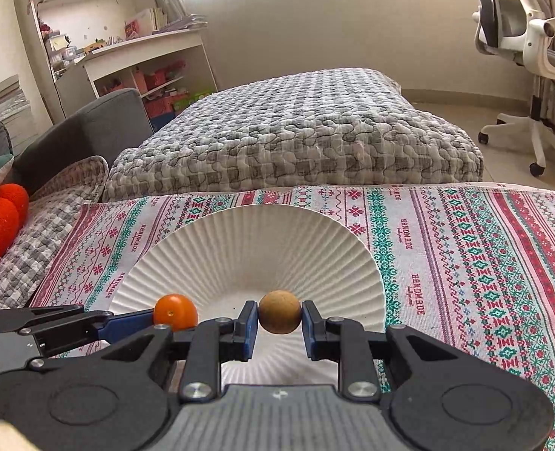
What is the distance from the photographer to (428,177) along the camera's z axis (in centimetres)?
30.7

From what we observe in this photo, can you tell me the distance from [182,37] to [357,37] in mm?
1028

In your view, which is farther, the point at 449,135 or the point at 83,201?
the point at 83,201

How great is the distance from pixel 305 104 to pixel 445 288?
1.096ft

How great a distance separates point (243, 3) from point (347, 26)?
2.164 feet

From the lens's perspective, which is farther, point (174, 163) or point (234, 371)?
point (174, 163)

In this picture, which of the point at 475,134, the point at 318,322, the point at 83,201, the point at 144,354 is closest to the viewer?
the point at 144,354

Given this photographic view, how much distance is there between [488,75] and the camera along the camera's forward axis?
1227 millimetres

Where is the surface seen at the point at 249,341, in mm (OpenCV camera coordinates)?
(-10, 41, 94)

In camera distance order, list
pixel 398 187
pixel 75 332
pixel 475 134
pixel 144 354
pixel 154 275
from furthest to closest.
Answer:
1. pixel 475 134
2. pixel 398 187
3. pixel 154 275
4. pixel 75 332
5. pixel 144 354

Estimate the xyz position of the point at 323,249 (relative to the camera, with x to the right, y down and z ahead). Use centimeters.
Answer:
(3.5, 1.8, 21.3)

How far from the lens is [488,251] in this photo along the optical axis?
20.6cm

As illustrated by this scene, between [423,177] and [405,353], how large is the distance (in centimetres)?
29.6

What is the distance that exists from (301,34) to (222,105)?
1293 millimetres

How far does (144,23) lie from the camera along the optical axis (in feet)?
4.224

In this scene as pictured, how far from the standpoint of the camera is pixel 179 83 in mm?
1672

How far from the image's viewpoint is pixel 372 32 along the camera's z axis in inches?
52.06

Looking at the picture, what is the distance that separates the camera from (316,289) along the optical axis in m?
0.198

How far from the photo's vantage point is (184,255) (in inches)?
9.60

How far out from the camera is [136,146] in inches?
21.28

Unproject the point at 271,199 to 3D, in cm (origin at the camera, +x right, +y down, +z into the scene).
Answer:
(-0.7, -3.0, 31.8)

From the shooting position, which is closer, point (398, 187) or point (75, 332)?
point (75, 332)

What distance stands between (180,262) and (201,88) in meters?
1.790
